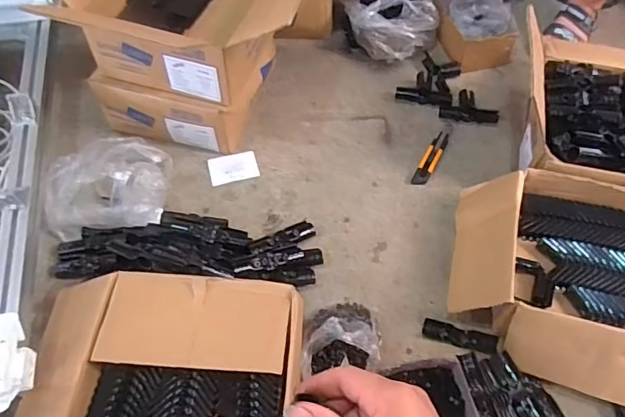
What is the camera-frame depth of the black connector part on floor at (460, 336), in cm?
84.6
